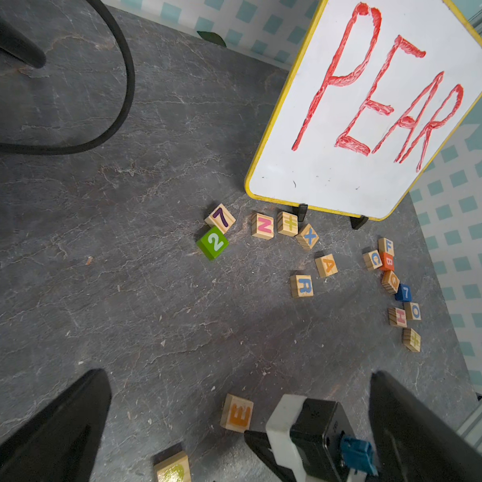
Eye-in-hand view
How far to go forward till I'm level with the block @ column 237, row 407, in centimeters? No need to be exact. about 12 cm
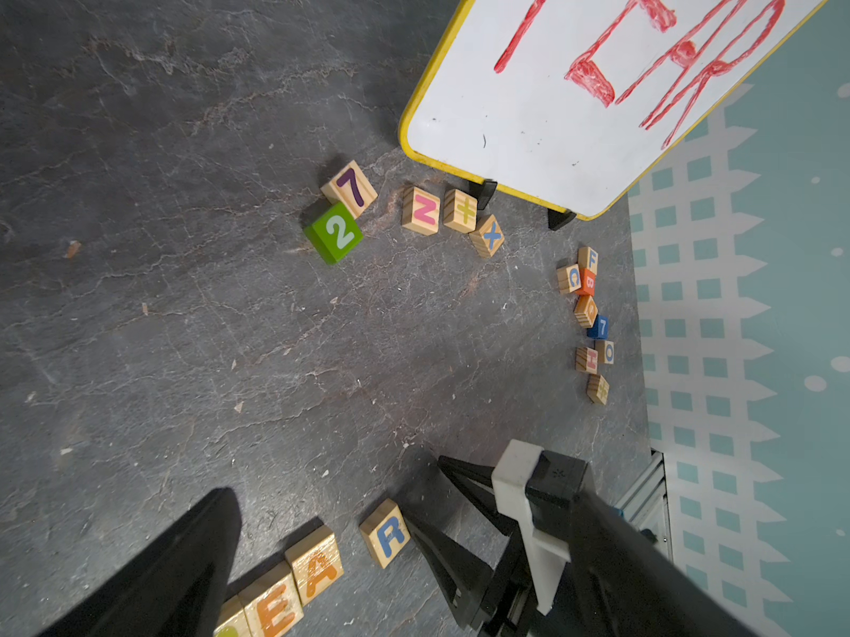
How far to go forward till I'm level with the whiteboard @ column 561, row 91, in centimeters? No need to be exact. about 27 cm
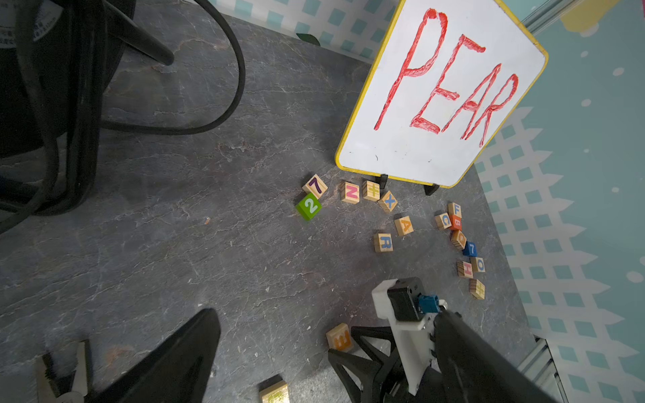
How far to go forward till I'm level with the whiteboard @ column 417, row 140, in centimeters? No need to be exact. about 34 cm
